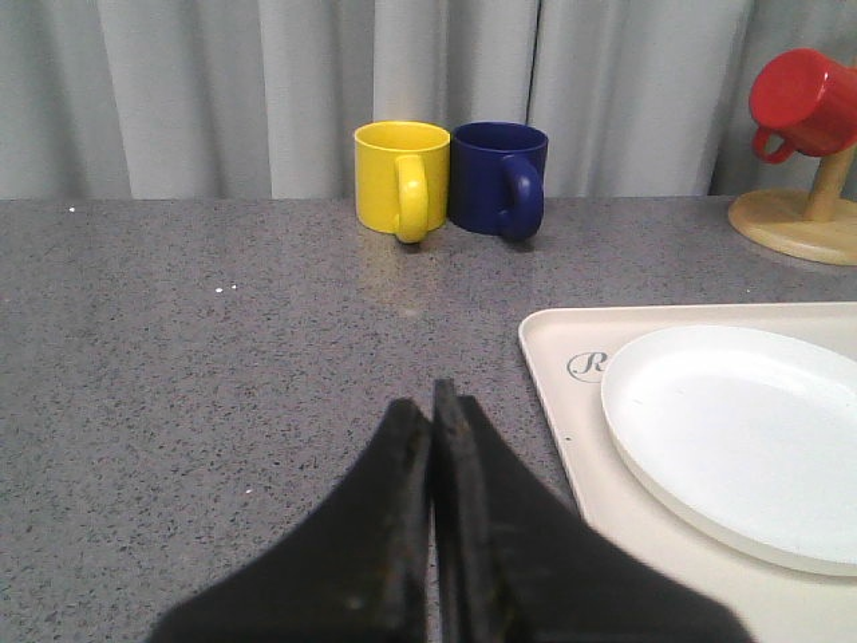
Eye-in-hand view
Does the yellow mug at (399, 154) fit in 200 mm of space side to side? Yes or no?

Yes

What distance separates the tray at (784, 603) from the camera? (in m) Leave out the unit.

0.287

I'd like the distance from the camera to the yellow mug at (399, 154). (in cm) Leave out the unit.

55.8

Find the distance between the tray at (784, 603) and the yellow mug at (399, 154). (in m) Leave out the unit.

0.411

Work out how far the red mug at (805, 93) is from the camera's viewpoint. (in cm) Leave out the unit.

50.9

